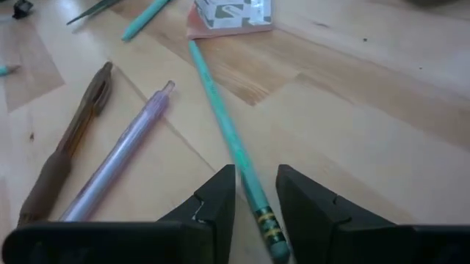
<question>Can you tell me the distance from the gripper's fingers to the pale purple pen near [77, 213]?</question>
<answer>~7.7 cm</answer>
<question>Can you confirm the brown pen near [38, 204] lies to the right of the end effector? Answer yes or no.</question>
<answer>no</answer>
